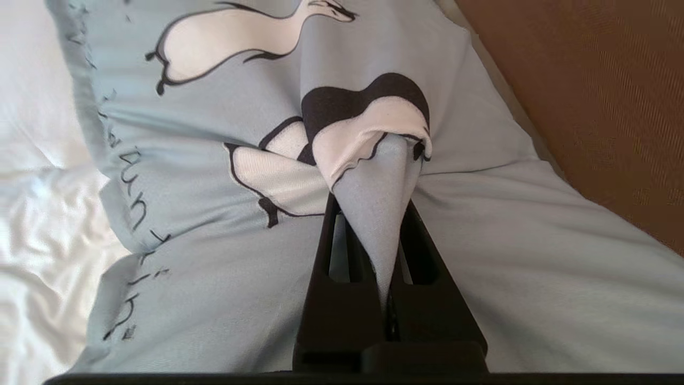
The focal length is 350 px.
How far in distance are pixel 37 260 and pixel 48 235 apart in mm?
42

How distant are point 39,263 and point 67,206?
96 millimetres

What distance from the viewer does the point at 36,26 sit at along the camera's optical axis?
20.63 inches

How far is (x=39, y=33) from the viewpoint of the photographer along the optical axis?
0.524m

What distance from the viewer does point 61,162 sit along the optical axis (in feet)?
1.853

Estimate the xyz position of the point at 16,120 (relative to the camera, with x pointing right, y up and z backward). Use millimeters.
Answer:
(-485, 105, -512)

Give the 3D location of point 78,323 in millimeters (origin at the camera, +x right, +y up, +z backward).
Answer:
(-376, -188, -488)

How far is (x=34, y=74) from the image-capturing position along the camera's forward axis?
1.684 feet

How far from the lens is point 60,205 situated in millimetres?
568

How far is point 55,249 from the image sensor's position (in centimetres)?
53.5

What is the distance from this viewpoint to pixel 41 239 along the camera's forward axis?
1.775ft

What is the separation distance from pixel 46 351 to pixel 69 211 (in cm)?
21.4

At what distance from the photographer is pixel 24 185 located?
57.9 cm
